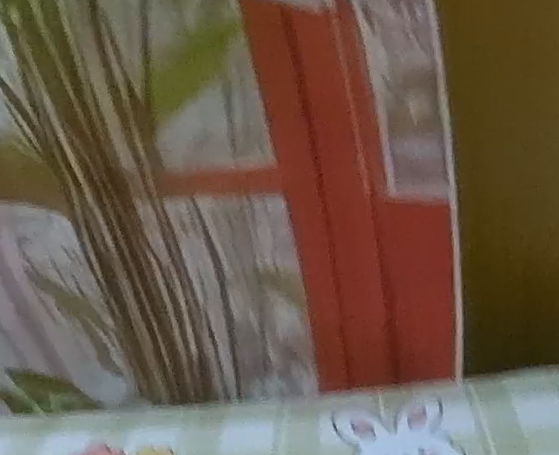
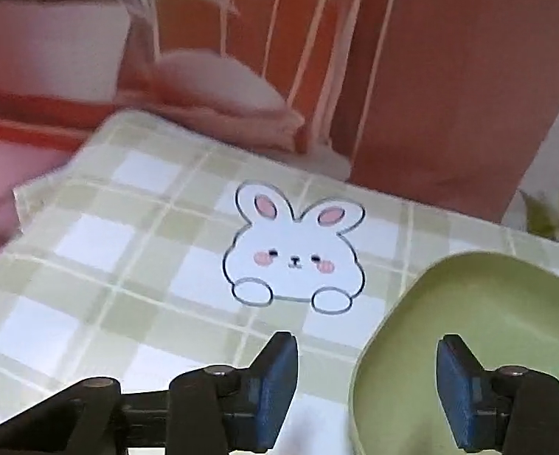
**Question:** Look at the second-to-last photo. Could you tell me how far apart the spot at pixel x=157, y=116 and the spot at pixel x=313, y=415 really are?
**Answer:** Roughly 224 mm.

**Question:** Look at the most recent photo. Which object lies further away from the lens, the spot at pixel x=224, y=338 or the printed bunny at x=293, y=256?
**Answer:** The printed bunny at x=293, y=256.

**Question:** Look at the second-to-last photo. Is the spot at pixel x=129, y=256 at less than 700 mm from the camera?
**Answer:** Yes.

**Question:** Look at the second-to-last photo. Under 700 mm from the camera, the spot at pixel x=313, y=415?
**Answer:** Yes.

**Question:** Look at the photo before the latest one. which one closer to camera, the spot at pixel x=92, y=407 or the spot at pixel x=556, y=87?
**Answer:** The spot at pixel x=556, y=87.

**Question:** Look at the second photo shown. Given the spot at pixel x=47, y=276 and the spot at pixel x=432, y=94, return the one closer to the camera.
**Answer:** The spot at pixel x=47, y=276.

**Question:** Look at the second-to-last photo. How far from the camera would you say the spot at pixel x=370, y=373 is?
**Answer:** Roughly 482 mm.

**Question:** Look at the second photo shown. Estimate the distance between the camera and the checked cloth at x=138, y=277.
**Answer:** Roughly 270 mm.

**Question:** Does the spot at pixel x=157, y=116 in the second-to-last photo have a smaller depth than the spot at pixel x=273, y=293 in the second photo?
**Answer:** No.

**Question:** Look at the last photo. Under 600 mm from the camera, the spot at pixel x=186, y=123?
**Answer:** Yes.

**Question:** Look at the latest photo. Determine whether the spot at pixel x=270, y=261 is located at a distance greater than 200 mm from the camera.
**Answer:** Yes.

